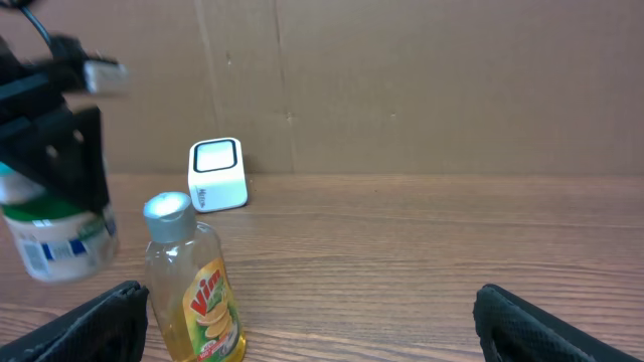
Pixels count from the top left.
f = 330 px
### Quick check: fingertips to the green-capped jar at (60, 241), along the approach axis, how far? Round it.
~5 in

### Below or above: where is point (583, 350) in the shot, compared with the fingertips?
below

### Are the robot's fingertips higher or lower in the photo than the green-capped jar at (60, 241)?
lower

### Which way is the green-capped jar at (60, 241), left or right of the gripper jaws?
left

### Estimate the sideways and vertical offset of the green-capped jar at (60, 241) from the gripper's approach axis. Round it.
left by 8 in, then down by 3 in

